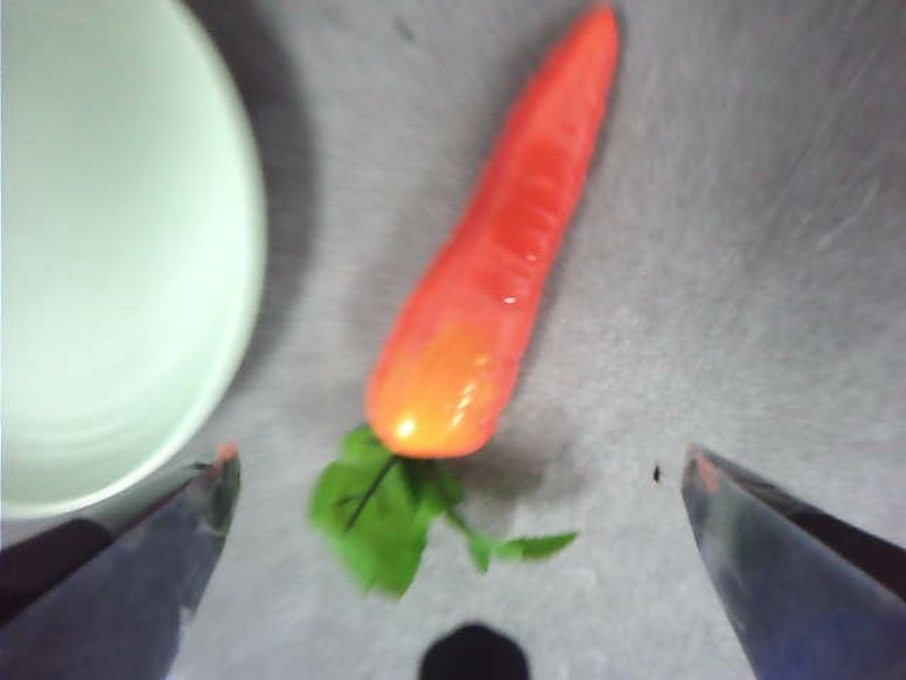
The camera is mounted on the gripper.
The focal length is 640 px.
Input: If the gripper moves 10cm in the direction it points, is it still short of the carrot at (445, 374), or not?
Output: Nope.
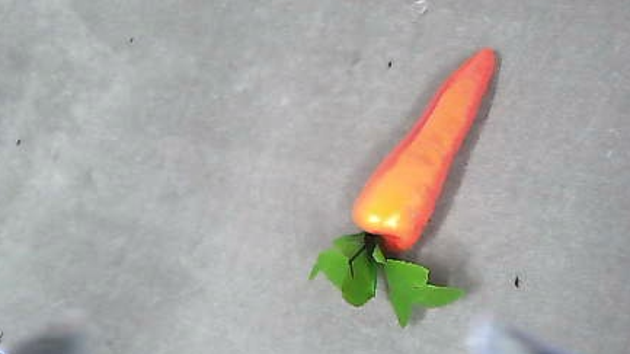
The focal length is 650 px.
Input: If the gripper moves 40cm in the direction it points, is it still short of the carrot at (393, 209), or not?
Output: Nope.
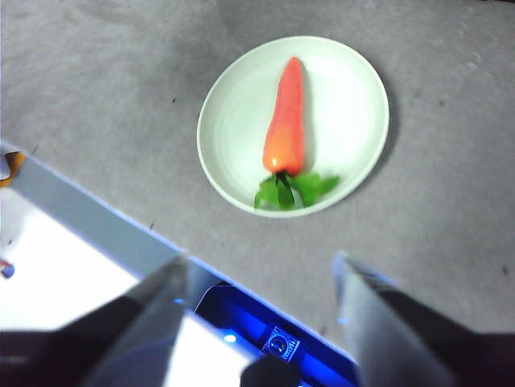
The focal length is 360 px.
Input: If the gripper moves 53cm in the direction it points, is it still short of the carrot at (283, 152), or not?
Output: Nope.
